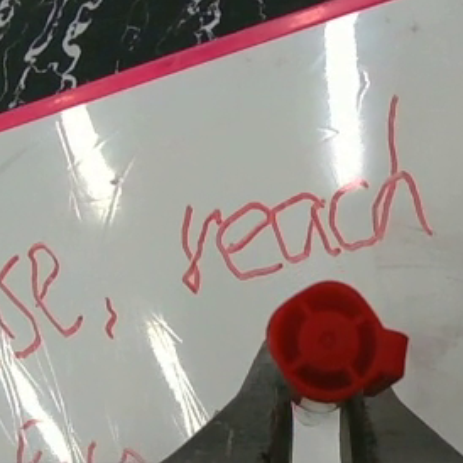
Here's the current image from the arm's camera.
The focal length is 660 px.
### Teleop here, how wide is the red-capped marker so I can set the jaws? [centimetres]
1.7

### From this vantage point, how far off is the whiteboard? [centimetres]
24.5

